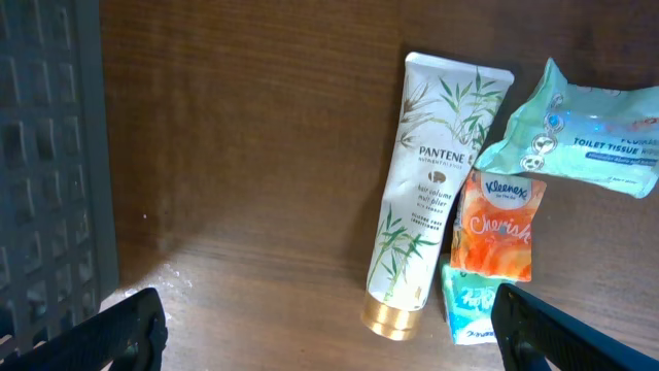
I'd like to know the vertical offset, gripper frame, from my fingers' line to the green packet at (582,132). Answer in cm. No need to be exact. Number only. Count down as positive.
-1
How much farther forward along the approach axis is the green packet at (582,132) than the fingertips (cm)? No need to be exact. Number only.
13
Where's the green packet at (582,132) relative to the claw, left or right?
right
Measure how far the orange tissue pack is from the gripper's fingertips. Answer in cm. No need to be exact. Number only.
19
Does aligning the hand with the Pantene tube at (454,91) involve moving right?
Yep.
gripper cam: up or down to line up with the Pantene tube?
up
